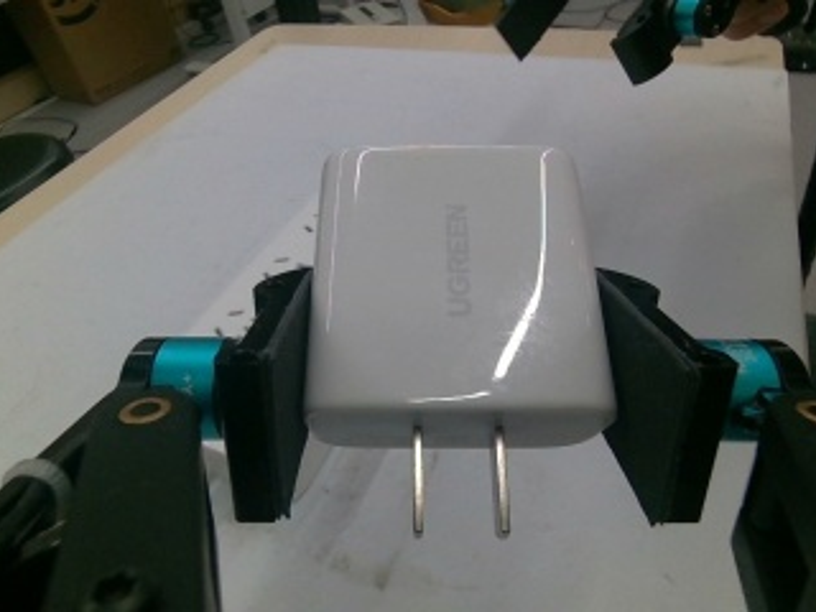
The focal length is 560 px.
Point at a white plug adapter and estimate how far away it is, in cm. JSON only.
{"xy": [457, 345], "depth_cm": 8.9}
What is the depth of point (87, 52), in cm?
237.8
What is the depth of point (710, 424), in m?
0.073
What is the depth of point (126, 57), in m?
2.536
